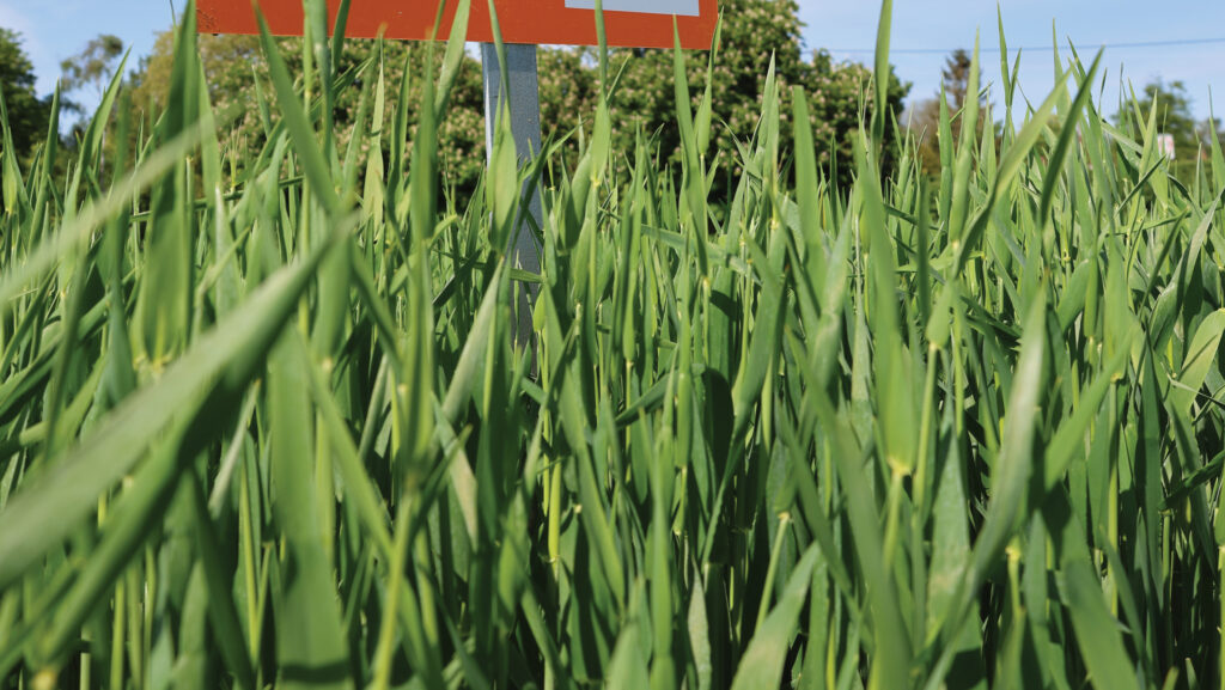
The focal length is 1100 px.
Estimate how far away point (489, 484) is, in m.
0.481
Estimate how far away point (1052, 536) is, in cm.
46.0
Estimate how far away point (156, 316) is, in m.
0.431
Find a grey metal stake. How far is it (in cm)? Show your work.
Pixel: (524, 151)
Edges: (510, 43), (531, 342)
Size in pixels = sqrt((531 - 510)^2 + (342 - 43)^2) = 300 px
True size ≈ 29.0 cm
Distance = focal length * true size / size in pixels = 1100 * 29.0 / 300 = 106.3 cm
